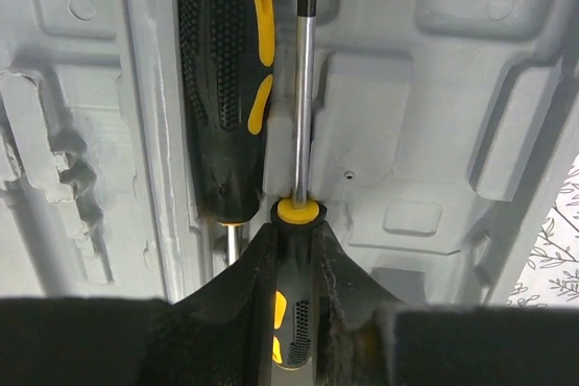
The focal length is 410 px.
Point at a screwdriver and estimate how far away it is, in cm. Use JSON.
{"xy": [226, 20], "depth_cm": 8.9}
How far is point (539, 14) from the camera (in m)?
0.100
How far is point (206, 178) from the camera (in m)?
0.112
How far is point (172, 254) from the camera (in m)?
0.132
